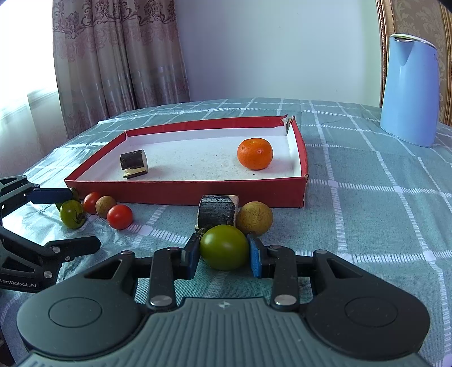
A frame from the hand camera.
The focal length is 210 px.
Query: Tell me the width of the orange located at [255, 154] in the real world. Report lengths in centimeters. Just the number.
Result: 4.5
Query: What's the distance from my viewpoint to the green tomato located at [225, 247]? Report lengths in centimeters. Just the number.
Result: 12.1
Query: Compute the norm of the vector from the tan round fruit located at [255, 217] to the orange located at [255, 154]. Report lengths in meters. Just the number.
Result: 0.108
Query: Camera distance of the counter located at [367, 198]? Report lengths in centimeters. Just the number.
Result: 19.3
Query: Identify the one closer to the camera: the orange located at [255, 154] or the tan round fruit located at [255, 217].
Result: tan round fruit
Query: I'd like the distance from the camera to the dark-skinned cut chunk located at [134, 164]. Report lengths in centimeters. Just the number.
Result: 26.8
